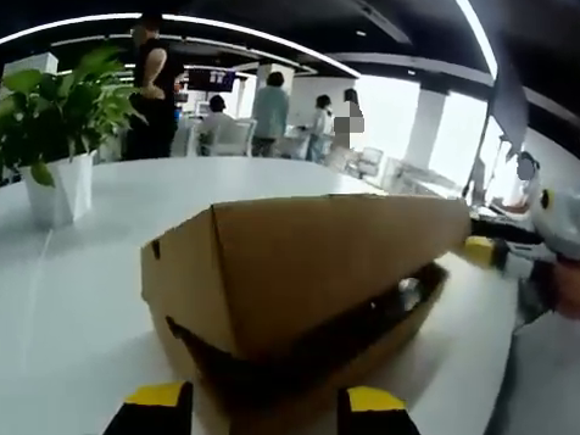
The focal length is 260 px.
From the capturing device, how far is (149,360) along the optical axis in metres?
0.175

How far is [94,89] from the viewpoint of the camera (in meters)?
0.338

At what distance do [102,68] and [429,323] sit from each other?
0.691 meters

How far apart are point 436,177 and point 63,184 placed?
4.946 m

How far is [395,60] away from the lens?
3.593 meters

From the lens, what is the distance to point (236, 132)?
105.02 inches

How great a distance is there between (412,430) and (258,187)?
709 millimetres

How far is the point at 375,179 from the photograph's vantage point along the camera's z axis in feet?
16.180

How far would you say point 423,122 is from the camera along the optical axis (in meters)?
4.178

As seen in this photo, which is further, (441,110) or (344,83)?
(344,83)

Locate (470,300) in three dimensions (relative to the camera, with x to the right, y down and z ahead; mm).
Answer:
(359, 140, 393)

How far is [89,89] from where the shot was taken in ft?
1.050

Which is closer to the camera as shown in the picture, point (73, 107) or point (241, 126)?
point (73, 107)

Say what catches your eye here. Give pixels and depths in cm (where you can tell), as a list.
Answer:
- shoe box [313, 300]
- white glossy planter [57, 188]: 31.6 cm

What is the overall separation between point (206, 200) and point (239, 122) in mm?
2325

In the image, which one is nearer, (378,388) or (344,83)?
(378,388)

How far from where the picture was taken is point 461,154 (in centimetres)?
375.8

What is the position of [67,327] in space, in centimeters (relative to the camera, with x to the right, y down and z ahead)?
(-22.5, 10.1, 17.0)
